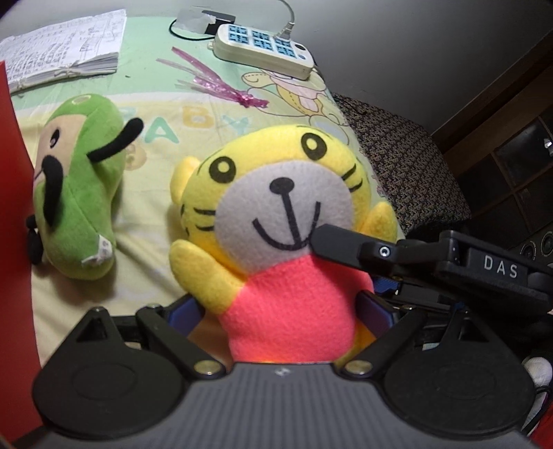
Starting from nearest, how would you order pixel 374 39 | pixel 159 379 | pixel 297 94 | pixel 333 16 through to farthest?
pixel 159 379, pixel 297 94, pixel 333 16, pixel 374 39

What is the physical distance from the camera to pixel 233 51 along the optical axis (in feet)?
1.003

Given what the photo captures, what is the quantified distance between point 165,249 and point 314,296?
11.8cm

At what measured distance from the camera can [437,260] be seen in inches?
3.48

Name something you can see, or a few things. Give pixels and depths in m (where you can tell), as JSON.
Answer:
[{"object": "red container wall", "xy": [14, 214]}, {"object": "baby-print sheet", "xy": [194, 100], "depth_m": 0.255}, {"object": "yellow tiger plush", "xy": [277, 221], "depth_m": 0.127}, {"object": "green plush", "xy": [83, 193], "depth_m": 0.113}, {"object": "pink ribbon", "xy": [221, 86], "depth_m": 0.286}, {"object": "white power strip", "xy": [263, 50], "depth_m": 0.317}]

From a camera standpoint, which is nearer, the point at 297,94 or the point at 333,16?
the point at 297,94

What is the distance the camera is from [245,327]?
0.405 feet

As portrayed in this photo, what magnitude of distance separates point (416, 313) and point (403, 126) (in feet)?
3.035

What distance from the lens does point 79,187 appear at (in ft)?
0.363

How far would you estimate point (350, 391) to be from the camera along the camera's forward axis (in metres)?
0.051

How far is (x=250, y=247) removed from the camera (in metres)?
0.128

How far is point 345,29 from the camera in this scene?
0.467 meters

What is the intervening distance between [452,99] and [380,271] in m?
1.125

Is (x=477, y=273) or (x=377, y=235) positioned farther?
(x=377, y=235)

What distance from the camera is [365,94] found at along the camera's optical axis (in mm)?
714

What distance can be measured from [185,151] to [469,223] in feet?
4.444

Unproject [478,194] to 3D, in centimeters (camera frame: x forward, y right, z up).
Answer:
(101.5, 96.6, 17.3)

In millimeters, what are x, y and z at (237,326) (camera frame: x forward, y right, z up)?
(124, -25, -50)
